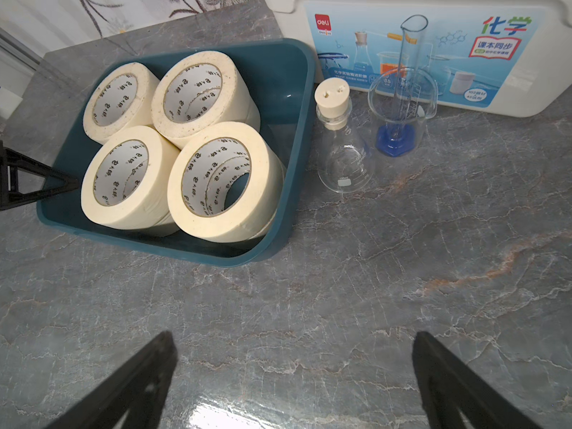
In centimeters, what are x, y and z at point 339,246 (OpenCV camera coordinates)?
(5.8, 3.2, 26.0)

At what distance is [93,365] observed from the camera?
315 millimetres

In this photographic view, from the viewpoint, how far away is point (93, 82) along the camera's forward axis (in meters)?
0.53

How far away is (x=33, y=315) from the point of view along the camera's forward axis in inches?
14.69

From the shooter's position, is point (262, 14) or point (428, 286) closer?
point (428, 286)

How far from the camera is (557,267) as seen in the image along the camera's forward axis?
199 mm

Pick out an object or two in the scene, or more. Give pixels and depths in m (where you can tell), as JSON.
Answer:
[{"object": "beaker", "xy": [402, 112]}, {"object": "clear glass flask", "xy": [344, 159]}, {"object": "tape", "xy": [218, 185], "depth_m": 0.291}]

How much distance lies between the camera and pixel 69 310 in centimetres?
35.4

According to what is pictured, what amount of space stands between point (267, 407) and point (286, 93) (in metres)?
0.34

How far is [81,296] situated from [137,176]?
0.19 meters

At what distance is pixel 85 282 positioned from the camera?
36.0 cm

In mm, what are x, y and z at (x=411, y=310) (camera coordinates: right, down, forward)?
(116, 83, 223)

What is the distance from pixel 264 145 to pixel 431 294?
203 mm

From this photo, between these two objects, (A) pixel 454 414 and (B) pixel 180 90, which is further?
(B) pixel 180 90

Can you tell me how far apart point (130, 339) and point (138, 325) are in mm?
17

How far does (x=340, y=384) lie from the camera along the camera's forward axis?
22.5 centimetres

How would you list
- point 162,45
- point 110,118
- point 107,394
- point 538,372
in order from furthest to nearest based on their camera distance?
point 162,45 > point 110,118 > point 538,372 > point 107,394

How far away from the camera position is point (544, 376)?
184 millimetres
